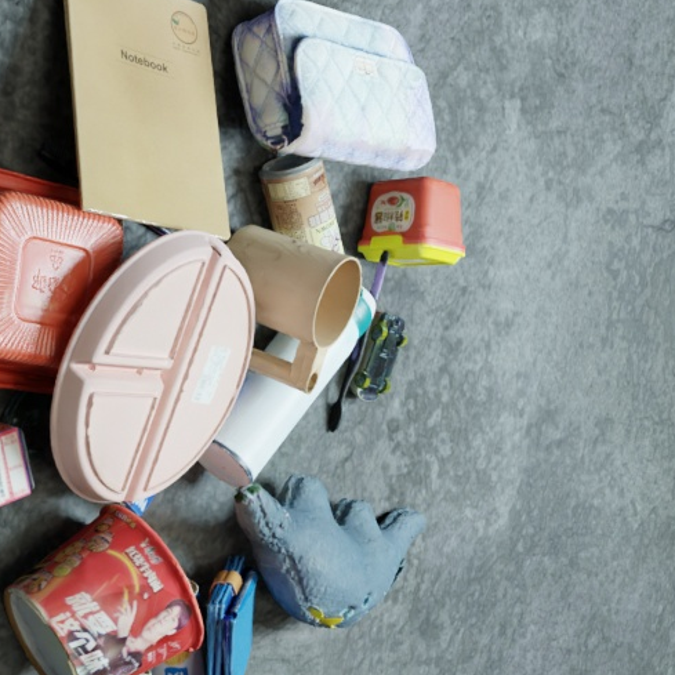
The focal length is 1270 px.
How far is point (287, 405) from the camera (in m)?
1.123
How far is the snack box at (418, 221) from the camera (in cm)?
123.7
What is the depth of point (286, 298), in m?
1.058
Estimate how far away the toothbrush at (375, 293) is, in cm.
123.3
